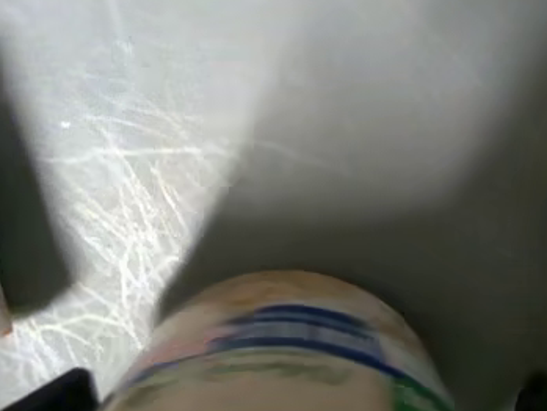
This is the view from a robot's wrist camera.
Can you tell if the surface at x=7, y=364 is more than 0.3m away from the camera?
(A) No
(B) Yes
(A)
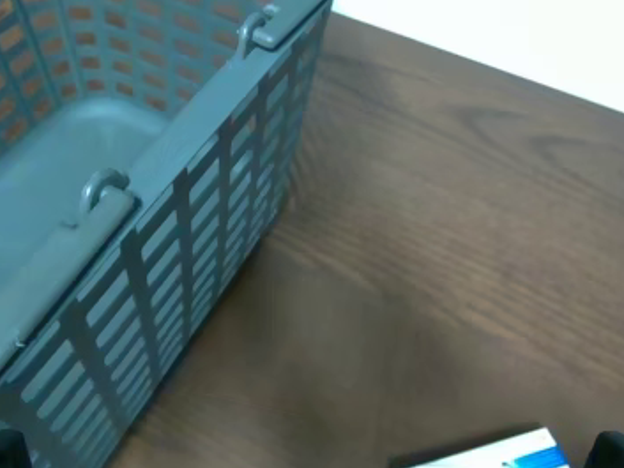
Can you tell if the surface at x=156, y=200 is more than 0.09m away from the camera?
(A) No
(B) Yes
(B)
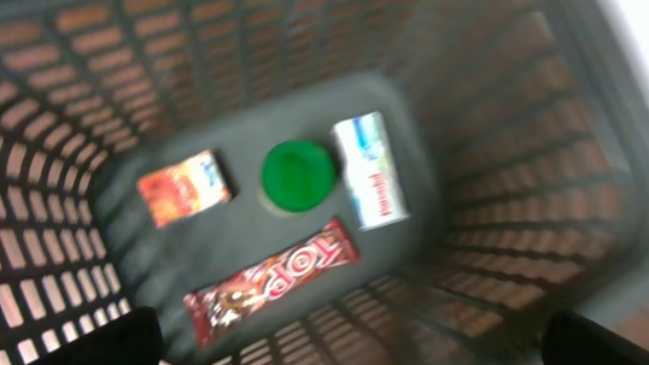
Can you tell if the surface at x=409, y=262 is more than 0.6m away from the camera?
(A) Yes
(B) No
(B)
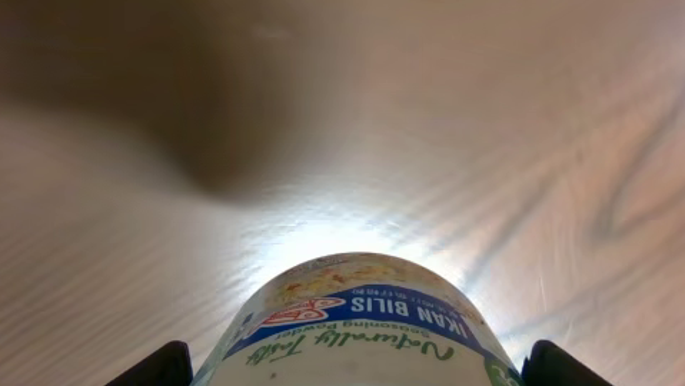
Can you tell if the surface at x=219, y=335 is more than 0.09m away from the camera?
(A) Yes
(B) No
(A)
